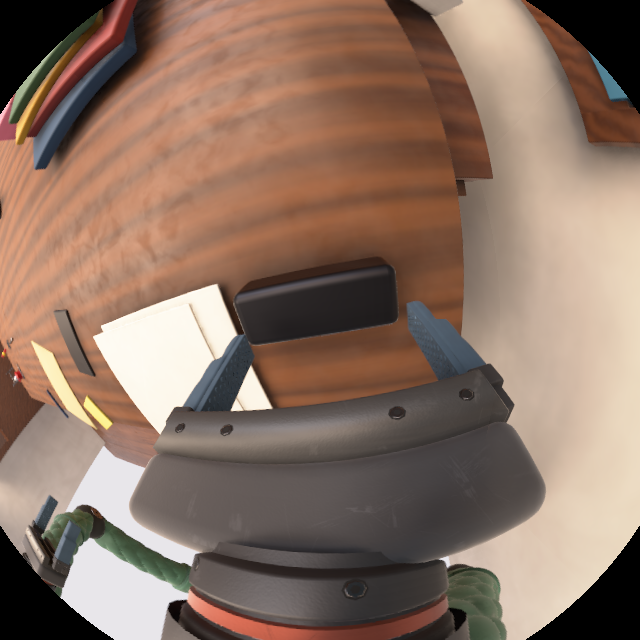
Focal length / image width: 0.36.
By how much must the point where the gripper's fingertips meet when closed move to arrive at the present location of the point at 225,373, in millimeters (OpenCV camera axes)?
(-57, 22, -33)

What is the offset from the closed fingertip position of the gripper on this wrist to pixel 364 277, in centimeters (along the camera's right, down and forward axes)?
(2.8, -3.8, 0.6)

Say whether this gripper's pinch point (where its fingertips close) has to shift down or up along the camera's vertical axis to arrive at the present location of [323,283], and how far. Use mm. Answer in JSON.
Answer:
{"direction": "up", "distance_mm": 34}

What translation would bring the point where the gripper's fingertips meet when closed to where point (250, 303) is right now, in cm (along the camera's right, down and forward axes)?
(-5.7, -2.1, 1.8)

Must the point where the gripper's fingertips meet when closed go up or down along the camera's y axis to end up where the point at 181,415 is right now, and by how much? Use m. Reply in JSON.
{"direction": "down", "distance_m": 0.028}

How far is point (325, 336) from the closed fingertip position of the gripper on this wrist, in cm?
8.1

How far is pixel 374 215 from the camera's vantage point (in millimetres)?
178

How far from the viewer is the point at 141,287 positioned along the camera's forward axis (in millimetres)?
214

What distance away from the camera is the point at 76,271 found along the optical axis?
0.665 feet

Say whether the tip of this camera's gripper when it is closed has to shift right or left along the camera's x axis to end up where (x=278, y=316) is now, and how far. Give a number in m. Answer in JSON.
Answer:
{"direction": "left", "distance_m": 0.036}

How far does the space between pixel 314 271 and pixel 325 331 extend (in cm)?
4.8

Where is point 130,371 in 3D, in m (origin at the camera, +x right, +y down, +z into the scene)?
(-0.293, 0.080, 0.263)

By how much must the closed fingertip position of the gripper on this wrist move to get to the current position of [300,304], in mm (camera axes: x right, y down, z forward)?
(-18, -19, 17)

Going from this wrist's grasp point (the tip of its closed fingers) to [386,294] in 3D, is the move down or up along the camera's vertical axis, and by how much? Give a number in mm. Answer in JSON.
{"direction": "up", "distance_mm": 27}

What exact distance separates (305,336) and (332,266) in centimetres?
6.1

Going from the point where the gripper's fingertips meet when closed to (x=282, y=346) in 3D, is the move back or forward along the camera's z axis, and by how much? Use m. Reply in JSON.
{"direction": "forward", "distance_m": 0.088}

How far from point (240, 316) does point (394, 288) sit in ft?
0.40

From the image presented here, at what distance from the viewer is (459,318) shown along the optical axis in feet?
0.71

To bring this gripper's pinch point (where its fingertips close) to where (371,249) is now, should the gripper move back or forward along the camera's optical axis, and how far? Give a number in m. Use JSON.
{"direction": "forward", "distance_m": 0.039}

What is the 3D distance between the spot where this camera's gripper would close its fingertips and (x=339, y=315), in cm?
2.5
